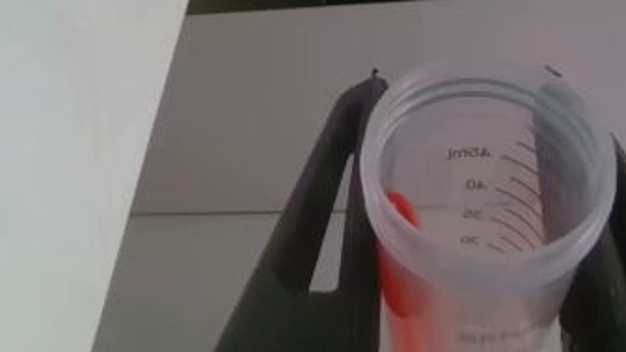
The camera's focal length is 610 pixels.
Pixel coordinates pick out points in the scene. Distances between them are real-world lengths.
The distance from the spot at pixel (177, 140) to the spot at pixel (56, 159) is ninety-seven centimetres.
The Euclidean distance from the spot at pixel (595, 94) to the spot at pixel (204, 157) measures seventy-seven centimetres.
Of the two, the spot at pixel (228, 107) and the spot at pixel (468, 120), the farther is the spot at pixel (228, 107).
